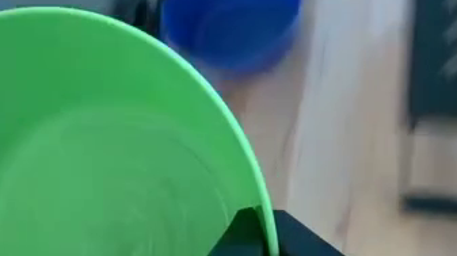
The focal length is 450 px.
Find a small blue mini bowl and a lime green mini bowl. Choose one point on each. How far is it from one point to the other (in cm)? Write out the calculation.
Small blue mini bowl: pixel (231, 6), depth ≈ 39.5 cm
Lime green mini bowl: pixel (41, 179), depth ≈ 14.2 cm
Offset across the image ≈ 15.6 cm
Depth offset = 39.5 - 14.2 = 25.3 cm
Straight-line distance = sqrt(offset across the image^2 + depth offset^2) = sqrt(15.6^2 + 25.3^2) = 29.7 cm
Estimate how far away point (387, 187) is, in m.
0.301
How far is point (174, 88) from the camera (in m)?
0.113
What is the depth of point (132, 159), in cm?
13.8
